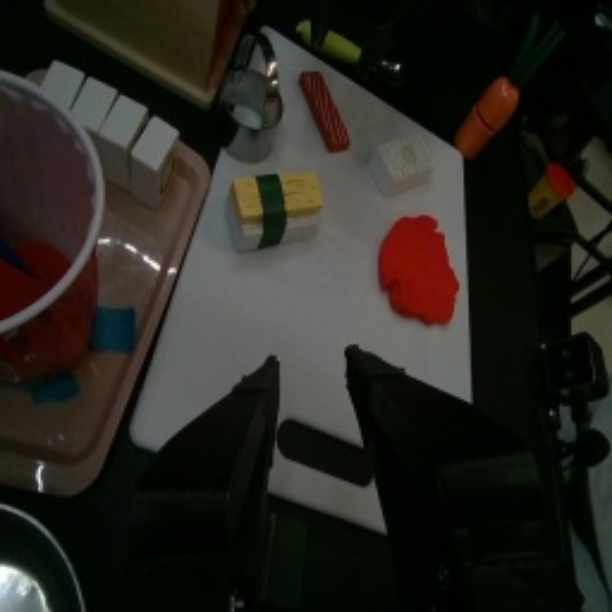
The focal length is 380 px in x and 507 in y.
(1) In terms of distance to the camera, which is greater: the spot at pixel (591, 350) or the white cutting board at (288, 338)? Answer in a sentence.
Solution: The spot at pixel (591, 350) is the more distant one.
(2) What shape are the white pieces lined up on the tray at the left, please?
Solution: Rectangular blocks.
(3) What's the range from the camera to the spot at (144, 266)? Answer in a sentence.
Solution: I'd estimate 0.267 m.
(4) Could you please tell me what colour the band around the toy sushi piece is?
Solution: The band around the toy sushi piece is dark green.
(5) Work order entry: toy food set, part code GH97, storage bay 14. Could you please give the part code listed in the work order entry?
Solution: The part code listed is GH97.
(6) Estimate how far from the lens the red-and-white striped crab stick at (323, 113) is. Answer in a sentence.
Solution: It's roughly 0.371 m from the lens.
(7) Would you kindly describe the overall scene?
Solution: A dark gripper reaches over a board on a dark table, where toy food pieces and a metal cup are set out. A tray with a large tub and some blocks sits to the left, and a toy carrot lies near the upper right.
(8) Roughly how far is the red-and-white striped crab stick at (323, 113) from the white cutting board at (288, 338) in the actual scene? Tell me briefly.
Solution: Estimated: 0.185 m.
